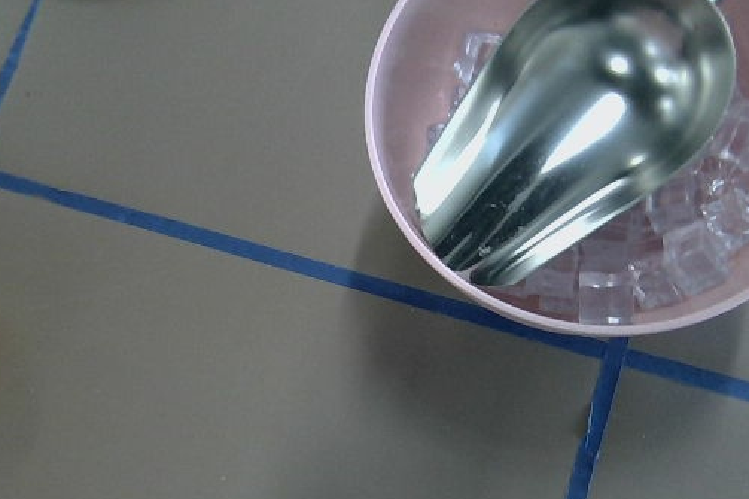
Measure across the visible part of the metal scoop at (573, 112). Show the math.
Physical size ≈ 9.4 cm
Opposite edges: (499, 47), (658, 186)
Size in the image = sqrt((658 - 499)^2 + (186 - 47)^2) = 211 px
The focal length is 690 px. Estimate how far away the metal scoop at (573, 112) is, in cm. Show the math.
Distance from the camera = focal length * physical size / size in the image = 690 * 9.4 / 211 = 30.7 cm
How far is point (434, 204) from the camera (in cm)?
32.1
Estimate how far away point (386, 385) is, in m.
0.375
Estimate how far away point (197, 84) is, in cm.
42.1
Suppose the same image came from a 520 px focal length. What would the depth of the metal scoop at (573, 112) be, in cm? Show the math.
Distance from the camera = focal length * physical size / size in the image = 520 * 9.4 / 211 = 23.2 cm
